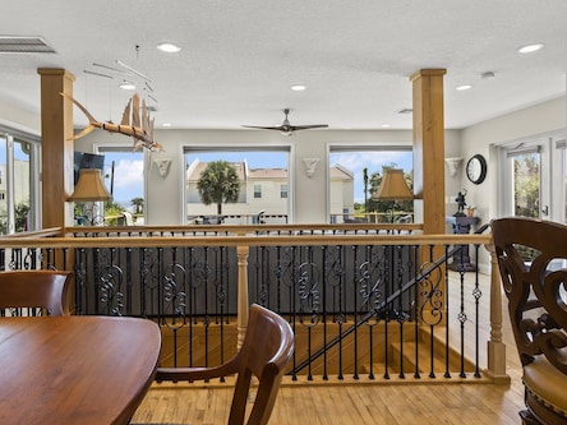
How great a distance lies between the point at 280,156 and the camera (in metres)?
8.22

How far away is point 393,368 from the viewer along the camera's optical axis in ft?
12.9

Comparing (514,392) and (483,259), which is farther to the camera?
(483,259)

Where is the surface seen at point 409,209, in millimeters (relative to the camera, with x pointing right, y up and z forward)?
(2469, 53, 8757)

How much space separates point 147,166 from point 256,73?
402cm

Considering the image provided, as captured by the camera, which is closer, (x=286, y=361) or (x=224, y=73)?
(x=286, y=361)

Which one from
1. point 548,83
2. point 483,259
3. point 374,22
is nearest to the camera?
point 374,22

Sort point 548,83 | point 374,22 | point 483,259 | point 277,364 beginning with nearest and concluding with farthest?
point 277,364 → point 374,22 → point 548,83 → point 483,259

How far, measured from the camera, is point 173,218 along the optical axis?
7838 mm

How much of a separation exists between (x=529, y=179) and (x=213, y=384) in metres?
5.96

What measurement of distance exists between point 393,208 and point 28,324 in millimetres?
7649

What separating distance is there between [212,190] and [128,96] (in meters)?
2.41

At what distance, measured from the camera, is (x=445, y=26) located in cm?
332

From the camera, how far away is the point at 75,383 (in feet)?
2.94

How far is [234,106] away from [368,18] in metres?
3.19

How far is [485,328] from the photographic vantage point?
4115 mm

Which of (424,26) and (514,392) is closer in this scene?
(514,392)

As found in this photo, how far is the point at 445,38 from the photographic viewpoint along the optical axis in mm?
3583

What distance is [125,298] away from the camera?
390 cm

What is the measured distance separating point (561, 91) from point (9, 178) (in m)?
7.14

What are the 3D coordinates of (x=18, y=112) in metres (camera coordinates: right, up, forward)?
(-3.75, 1.41, 5.78)

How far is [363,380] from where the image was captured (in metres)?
2.71

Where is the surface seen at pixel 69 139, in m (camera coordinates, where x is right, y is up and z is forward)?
(-2.11, 0.72, 4.06)
